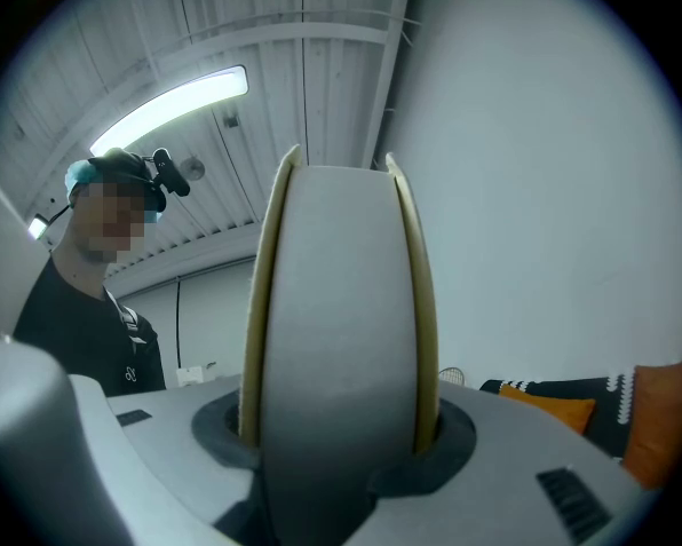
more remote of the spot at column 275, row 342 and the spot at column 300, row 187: the spot at column 300, row 187
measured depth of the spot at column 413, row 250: 8 cm
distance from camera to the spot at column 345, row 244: 8 cm
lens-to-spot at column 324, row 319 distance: 6 cm
